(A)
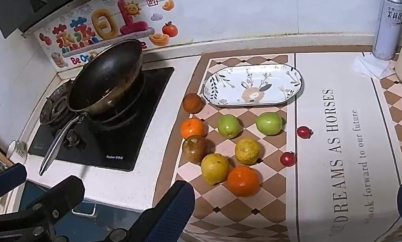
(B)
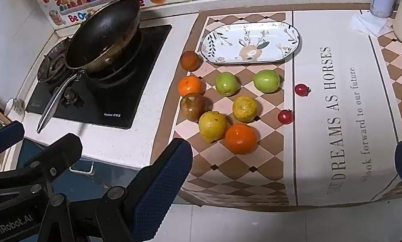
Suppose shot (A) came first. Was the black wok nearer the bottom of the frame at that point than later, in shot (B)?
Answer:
yes
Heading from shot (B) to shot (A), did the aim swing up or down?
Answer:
up
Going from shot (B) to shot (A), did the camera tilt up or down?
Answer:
up
